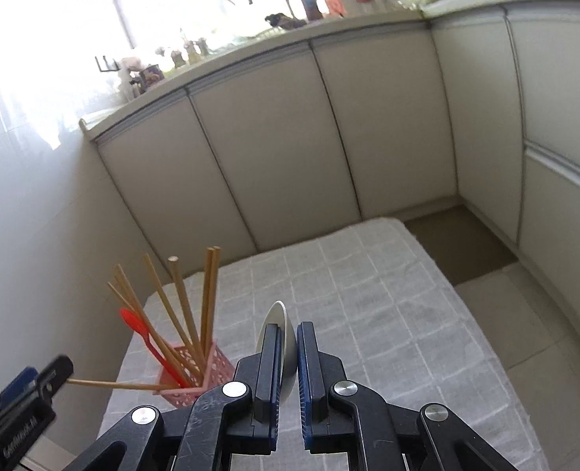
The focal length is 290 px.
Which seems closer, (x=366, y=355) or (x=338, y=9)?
(x=366, y=355)

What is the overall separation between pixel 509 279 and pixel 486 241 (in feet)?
0.631

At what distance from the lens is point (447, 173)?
92.1cm

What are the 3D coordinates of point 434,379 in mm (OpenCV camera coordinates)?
(163, 159, 272)

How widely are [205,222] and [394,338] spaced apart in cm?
79.1

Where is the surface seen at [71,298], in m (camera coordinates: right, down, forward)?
(-0.563, 0.154, 0.588)

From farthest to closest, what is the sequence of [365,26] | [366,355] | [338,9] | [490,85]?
1. [338,9]
2. [365,26]
3. [490,85]
4. [366,355]

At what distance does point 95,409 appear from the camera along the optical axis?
0.516 m

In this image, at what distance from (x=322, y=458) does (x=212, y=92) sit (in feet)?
2.899

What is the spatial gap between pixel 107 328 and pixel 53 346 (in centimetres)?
20.8

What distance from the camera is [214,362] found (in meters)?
0.296

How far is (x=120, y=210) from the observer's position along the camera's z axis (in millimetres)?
896

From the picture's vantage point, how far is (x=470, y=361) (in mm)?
269

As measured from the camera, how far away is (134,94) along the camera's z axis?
3.370 feet

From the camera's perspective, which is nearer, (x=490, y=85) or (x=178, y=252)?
(x=490, y=85)

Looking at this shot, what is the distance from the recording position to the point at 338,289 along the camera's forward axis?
45.1cm

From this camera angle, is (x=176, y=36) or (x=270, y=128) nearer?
(x=270, y=128)

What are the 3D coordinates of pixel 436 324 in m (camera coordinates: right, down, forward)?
(0.190, 0.112, 0.332)

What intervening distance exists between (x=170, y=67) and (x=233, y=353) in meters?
1.351

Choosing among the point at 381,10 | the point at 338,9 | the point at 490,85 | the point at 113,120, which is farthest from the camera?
the point at 338,9

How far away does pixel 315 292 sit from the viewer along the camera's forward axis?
46.2 cm

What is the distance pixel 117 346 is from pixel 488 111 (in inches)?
47.75

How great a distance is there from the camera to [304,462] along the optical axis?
0.787ft
